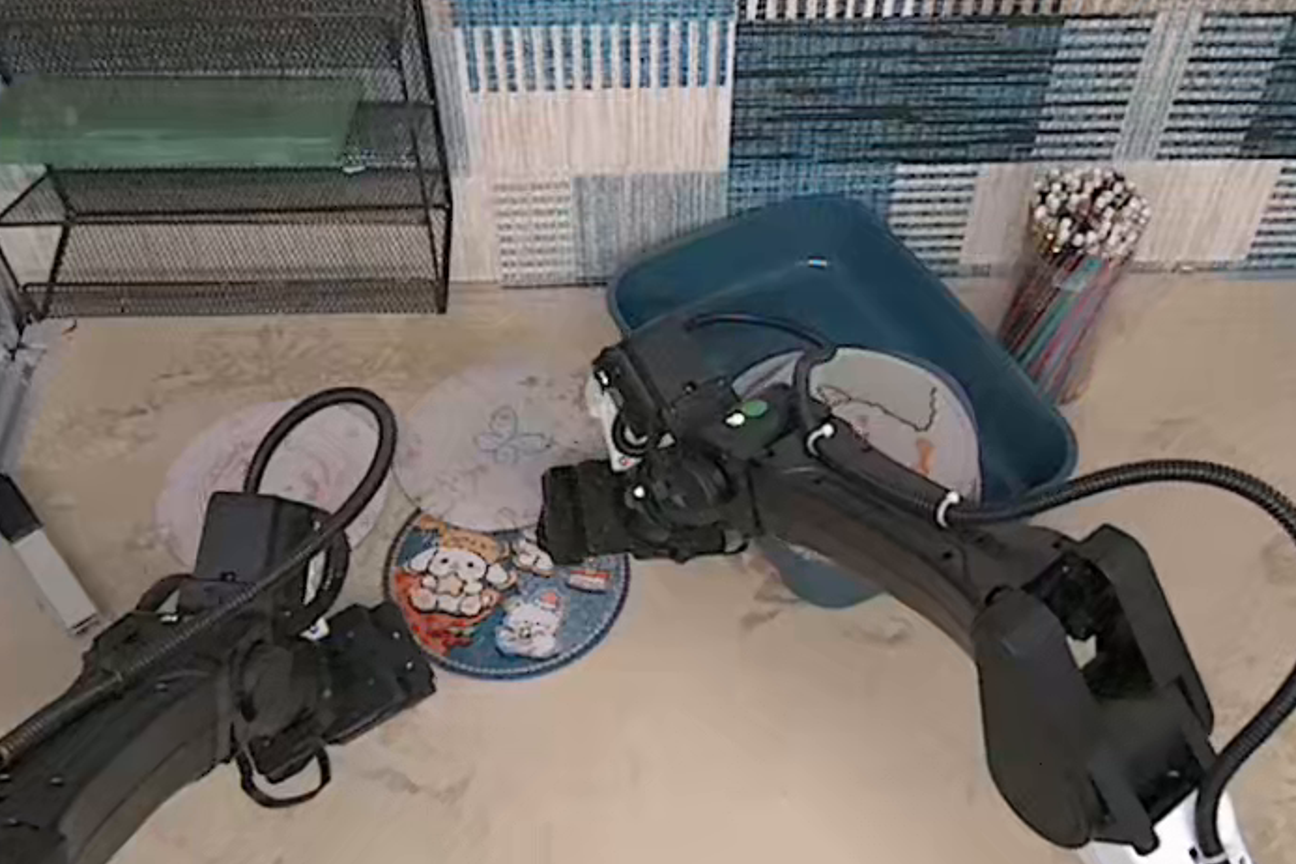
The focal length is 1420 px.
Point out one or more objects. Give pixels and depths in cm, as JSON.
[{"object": "cup of colored pencils", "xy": [1087, 219], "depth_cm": 102.7}, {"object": "black wire shelf rack", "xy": [171, 115], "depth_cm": 102.7}, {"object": "green board on shelf", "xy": [42, 124], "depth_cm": 100.2}]
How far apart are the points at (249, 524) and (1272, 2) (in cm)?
83.8
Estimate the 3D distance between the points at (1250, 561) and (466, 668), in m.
0.585
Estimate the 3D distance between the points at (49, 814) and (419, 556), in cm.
55.9
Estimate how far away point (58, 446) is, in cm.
114.2
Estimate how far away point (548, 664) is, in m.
1.010
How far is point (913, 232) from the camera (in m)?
1.238
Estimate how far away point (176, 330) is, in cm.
120.7
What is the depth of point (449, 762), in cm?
97.1
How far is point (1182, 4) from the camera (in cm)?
107.3
